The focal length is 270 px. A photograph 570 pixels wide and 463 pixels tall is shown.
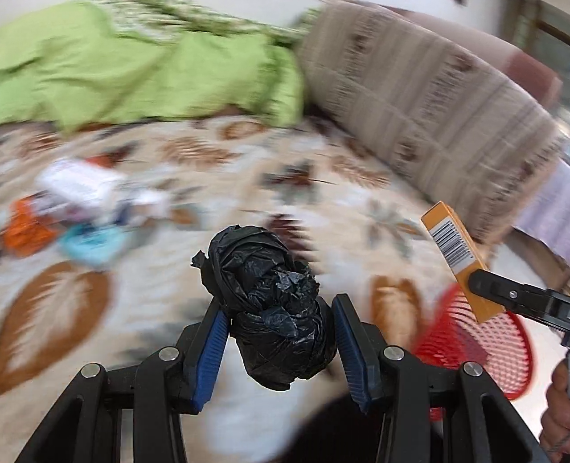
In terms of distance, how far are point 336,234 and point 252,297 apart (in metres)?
0.295

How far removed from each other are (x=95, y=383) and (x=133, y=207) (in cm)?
27.5

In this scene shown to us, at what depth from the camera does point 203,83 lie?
601mm

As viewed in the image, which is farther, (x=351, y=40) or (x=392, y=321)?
(x=351, y=40)

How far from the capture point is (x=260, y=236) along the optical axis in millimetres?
105

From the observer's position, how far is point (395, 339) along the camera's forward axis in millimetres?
276

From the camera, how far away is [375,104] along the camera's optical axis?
60.9 cm

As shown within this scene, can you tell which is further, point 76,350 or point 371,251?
point 371,251

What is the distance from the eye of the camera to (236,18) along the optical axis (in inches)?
26.42

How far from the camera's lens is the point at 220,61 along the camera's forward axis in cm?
61.1

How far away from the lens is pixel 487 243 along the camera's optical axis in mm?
486

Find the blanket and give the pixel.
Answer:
(126, 71)

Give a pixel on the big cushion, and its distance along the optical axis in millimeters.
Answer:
(430, 88), 483 millimeters

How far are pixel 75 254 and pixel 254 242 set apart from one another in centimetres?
24.0

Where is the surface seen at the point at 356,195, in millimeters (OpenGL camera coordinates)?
(133, 66, -498)

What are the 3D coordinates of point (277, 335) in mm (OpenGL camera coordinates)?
(-3, -38, -97)

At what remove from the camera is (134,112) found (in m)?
0.543

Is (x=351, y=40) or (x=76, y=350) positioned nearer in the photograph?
(x=76, y=350)

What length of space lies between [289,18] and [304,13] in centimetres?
7.9

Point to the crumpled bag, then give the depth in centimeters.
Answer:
(274, 307), 9.8 centimeters

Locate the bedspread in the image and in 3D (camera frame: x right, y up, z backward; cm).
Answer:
(202, 182), at (-12.7, 7.6, -40.8)
